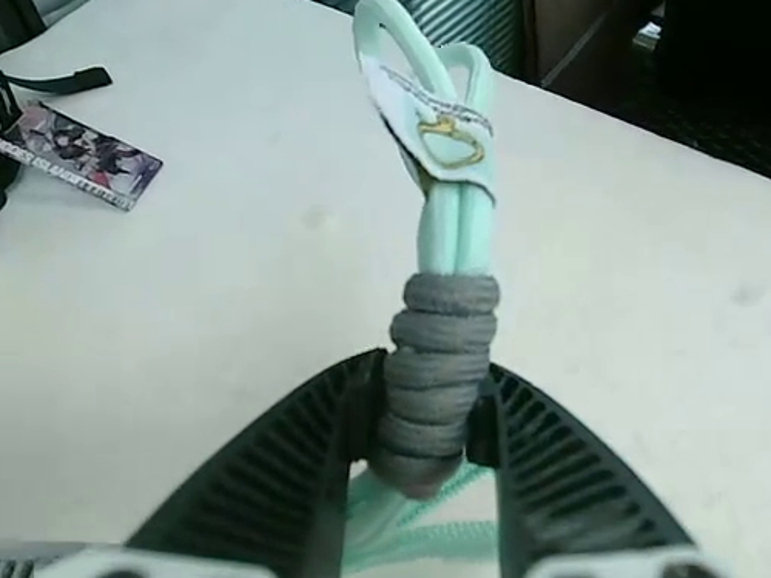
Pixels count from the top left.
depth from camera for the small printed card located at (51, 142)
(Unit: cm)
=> 48.6 centimeters.
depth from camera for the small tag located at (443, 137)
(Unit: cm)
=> 14.2 centimeters.
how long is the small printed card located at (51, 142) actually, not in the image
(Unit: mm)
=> 103 millimeters.
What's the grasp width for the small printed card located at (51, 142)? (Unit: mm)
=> 43 millimeters.
